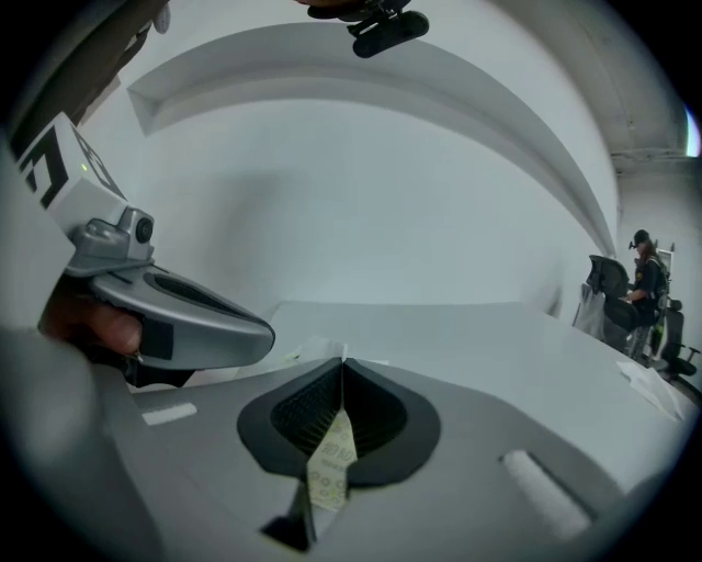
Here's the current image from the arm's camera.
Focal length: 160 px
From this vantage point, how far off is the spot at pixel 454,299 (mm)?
The spot at pixel 454,299 sits about 495 millimeters away.
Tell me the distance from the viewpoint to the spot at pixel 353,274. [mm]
444 millimeters from the camera.
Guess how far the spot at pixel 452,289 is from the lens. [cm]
48.6 centimeters from the camera.
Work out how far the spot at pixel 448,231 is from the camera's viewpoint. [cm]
Estimated at 44.2 centimeters.
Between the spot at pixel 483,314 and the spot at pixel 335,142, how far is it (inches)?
Roughly 25.8 inches in a straight line.
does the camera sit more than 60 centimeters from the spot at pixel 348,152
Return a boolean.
false
